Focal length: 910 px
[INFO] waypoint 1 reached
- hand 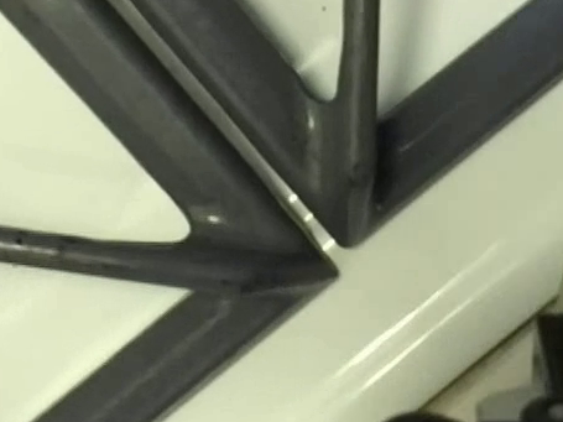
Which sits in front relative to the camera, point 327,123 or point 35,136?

point 327,123

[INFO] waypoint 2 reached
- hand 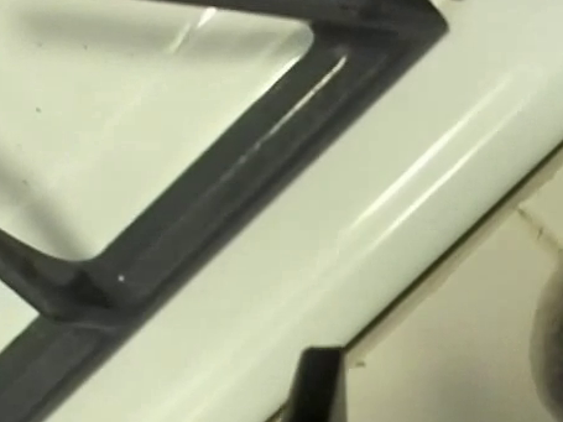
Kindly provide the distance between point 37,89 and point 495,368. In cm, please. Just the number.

14

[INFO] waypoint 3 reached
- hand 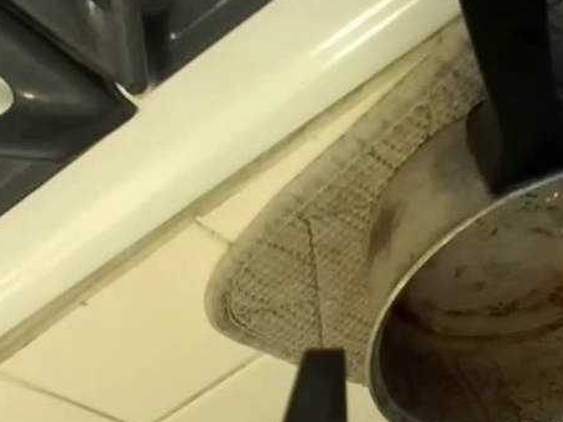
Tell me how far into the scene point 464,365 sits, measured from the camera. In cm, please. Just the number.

39

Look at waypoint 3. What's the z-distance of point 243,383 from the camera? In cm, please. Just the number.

42

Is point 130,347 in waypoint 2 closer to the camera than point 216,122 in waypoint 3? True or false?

true

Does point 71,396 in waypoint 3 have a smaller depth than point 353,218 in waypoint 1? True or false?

false

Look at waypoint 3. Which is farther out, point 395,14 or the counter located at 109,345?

counter located at 109,345

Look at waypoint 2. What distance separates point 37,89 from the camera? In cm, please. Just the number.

26

